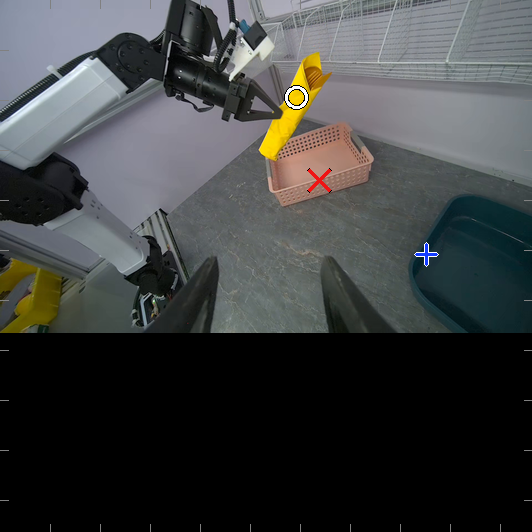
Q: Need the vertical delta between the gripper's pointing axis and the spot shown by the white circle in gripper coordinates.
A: up: 3 cm
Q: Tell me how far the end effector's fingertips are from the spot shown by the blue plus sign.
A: 44 cm
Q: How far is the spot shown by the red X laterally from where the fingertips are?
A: right: 15 cm
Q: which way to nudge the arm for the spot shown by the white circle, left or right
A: right
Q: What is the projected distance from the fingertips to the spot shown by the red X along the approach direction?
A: 37 cm
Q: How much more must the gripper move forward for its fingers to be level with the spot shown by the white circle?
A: 29 cm
